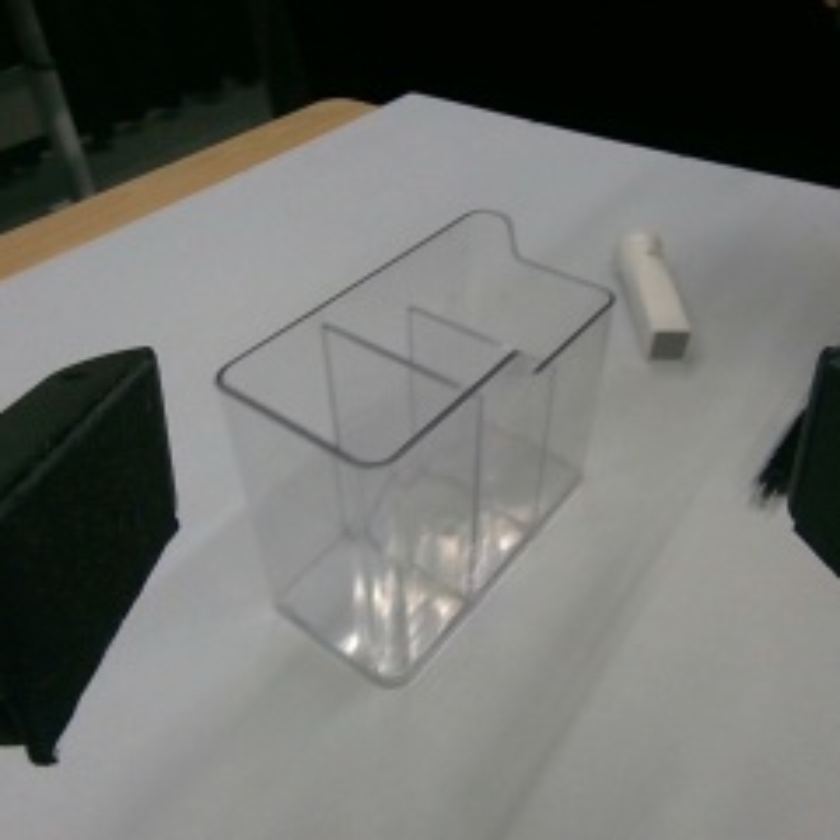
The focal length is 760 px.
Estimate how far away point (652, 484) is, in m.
0.312
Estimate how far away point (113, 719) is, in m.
0.241
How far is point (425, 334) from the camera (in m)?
0.267
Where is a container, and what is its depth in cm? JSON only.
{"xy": [411, 404], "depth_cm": 24.1}
